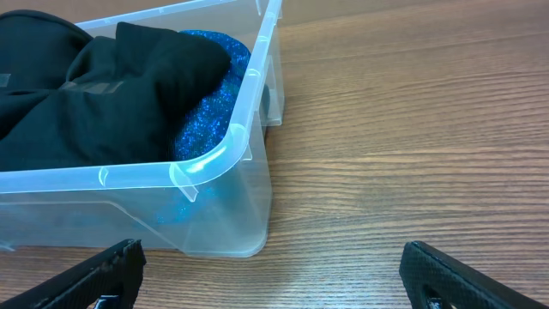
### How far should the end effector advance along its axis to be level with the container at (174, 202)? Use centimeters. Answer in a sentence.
For the fingertips to be even with the container at (174, 202), the arm must advance 7.1 cm.

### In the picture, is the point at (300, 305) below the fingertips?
Yes.

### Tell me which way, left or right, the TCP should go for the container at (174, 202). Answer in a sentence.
Horizontally, the container at (174, 202) is offset from the gripper to the left.

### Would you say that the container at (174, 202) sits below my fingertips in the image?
No.

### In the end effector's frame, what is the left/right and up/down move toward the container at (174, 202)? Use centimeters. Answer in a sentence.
The in-plane displacement from the gripper axis to the container at (174, 202) amounts to 6.0 cm left and 2.7 cm down.

